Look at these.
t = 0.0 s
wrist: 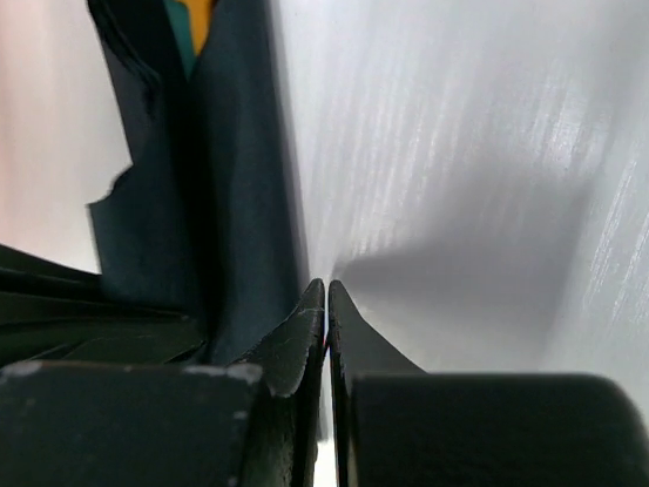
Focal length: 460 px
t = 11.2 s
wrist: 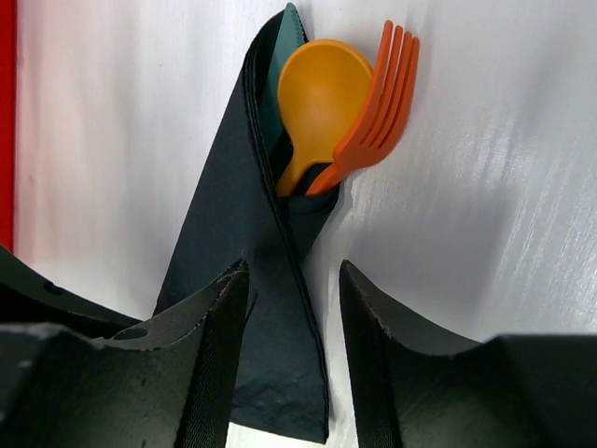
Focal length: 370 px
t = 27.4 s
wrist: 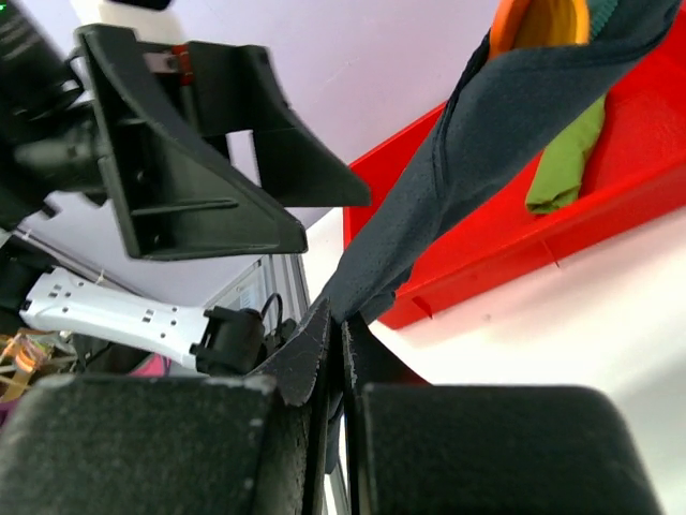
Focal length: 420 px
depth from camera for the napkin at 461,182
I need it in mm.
roughly 103 mm
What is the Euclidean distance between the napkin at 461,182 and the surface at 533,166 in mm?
roughly 465 mm
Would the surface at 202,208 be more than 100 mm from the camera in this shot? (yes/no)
yes
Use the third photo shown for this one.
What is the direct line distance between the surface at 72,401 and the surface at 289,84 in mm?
roughly 677 mm
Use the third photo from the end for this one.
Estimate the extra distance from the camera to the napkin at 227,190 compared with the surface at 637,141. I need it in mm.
roughly 58 mm
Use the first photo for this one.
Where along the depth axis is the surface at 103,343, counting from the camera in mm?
roughly 134 mm
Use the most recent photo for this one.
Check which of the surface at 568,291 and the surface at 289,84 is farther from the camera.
the surface at 289,84
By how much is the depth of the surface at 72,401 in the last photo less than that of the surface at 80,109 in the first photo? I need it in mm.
183 mm
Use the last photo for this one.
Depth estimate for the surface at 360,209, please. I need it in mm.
roughly 604 mm
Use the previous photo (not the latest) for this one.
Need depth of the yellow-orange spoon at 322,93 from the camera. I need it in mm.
roughly 130 mm
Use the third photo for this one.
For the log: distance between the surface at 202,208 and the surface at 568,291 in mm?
roughly 352 mm
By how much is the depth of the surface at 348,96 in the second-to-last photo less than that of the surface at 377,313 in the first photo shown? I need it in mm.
24 mm
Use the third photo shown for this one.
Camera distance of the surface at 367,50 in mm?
roughly 639 mm
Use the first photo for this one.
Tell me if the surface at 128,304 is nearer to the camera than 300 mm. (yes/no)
yes
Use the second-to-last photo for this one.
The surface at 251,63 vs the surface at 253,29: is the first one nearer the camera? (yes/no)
yes
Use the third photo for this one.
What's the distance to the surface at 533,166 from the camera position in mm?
roughly 511 mm
